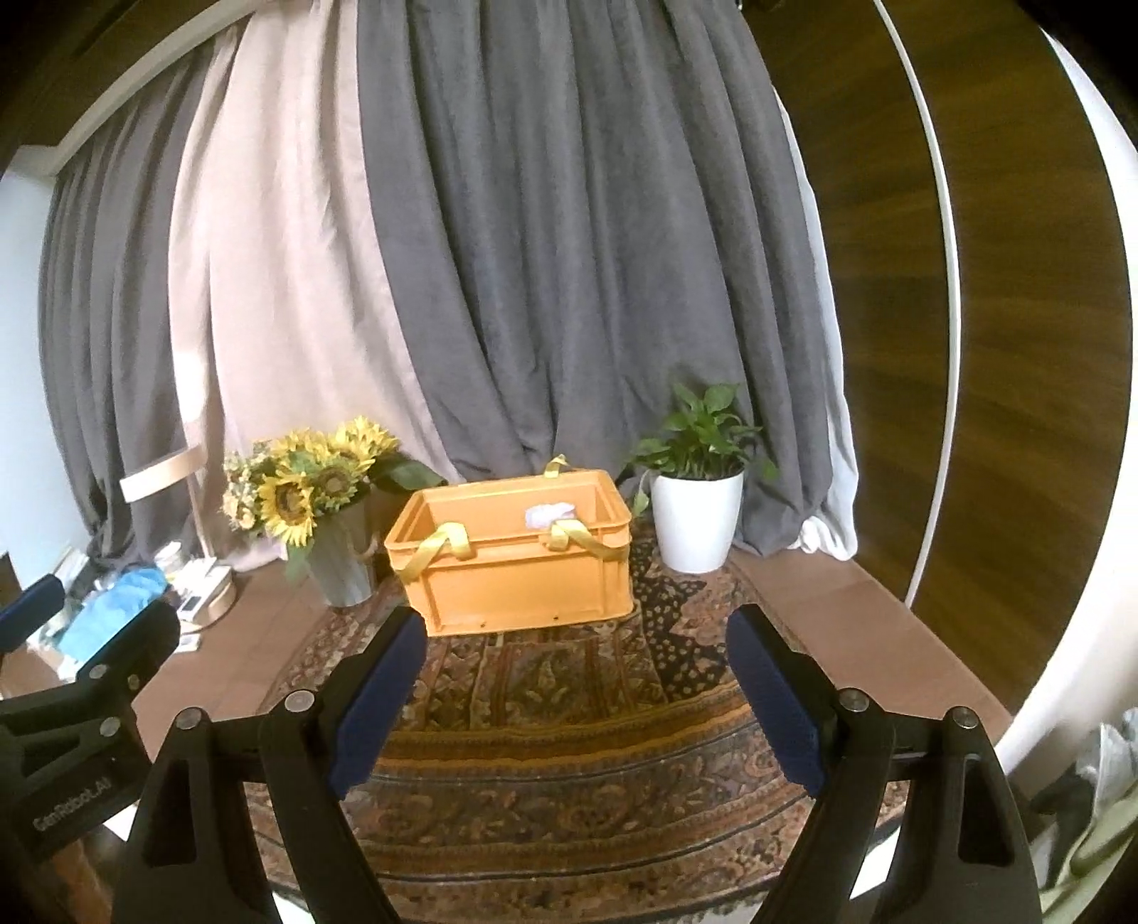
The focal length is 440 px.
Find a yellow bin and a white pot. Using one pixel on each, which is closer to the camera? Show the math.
Yellow bin: pixel (468, 559), depth ≈ 49.5 cm
White pot: pixel (697, 514), depth ≈ 59.5 cm
Compare the depths: 49.5 < 59.5
Answer: yellow bin
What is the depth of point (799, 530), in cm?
63.8
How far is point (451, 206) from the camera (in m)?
0.551
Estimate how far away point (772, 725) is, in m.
0.076
